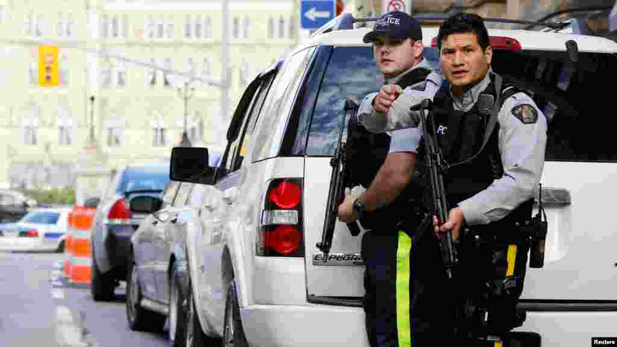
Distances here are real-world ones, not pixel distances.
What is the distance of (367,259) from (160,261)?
1069cm

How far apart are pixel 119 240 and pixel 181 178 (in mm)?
17773

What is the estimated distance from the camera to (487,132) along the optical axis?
35.3 ft

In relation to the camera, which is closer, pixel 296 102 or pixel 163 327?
pixel 296 102

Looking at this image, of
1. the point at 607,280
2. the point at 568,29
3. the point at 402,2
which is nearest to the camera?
the point at 607,280

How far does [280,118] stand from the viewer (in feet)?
42.4

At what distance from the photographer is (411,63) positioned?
11961 millimetres

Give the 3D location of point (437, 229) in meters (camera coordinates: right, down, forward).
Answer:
(0.44, 0.19, 10.59)

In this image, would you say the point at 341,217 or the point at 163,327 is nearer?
the point at 341,217

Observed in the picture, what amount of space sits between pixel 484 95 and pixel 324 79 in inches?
74.4

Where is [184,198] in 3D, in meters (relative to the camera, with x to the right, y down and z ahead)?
(-0.83, 0.17, 20.73)

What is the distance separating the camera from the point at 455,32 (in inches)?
433

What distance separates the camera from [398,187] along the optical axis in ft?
36.4

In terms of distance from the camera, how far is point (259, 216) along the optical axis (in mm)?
12609

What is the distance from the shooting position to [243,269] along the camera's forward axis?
13.1 m

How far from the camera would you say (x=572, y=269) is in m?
12.5

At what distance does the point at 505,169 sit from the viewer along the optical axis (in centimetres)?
1071

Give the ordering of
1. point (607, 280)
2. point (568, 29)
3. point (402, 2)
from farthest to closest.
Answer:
point (402, 2), point (568, 29), point (607, 280)

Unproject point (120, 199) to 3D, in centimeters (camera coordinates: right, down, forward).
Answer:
(-211, 29, 3509)

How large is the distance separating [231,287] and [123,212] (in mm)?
21273

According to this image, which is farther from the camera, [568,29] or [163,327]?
[163,327]

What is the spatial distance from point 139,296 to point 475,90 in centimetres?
1487

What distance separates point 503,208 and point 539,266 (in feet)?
2.31
